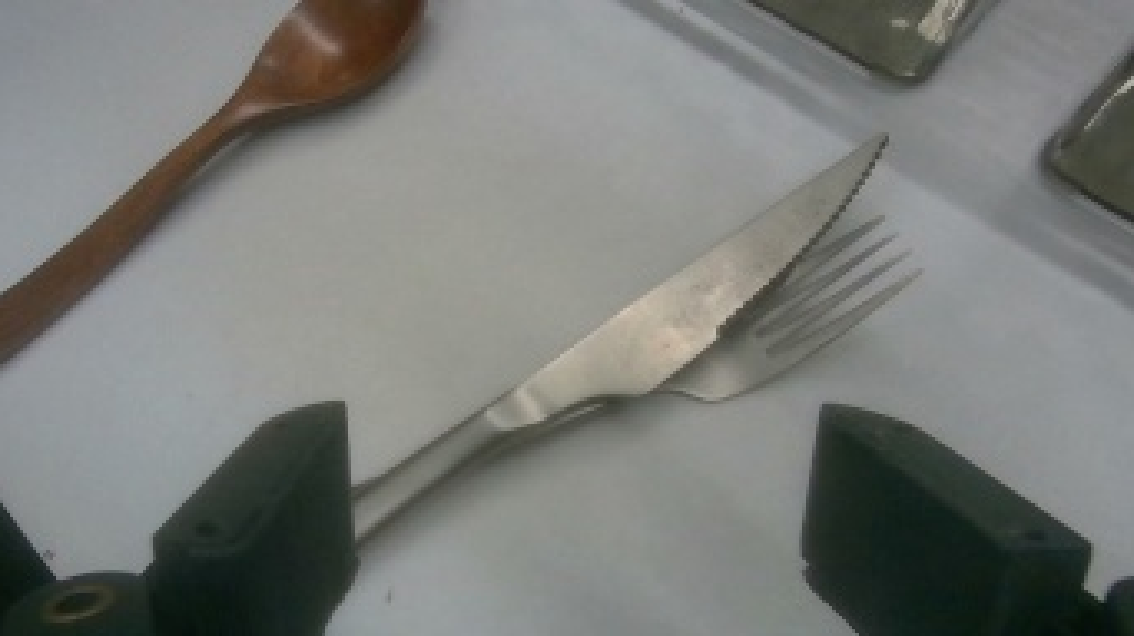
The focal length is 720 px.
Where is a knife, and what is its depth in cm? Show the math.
Position in the image: (651, 339)
Edge pixels: (610, 322), (653, 386)
Size in pixels = √((653 - 610)² + (386 - 322)²) = 77 px
Real size ≈ 1.9 cm
Depth = focal length × real size / size in pixels = 720 × 1.9 / 77 = 17.8 cm
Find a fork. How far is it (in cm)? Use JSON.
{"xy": [814, 306], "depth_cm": 19.2}
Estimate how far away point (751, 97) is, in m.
0.22
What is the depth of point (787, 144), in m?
0.21
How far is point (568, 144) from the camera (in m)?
0.22
